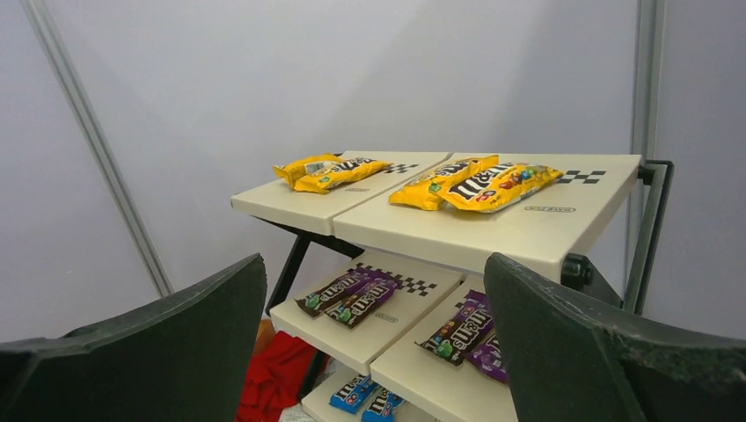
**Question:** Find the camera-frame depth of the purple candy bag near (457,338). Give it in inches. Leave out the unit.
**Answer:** 18.4

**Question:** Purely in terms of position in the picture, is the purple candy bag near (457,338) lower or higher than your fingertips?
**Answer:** lower

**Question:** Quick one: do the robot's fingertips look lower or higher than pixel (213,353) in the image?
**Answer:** higher

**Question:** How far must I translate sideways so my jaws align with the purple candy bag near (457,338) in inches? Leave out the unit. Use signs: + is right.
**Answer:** +3.9

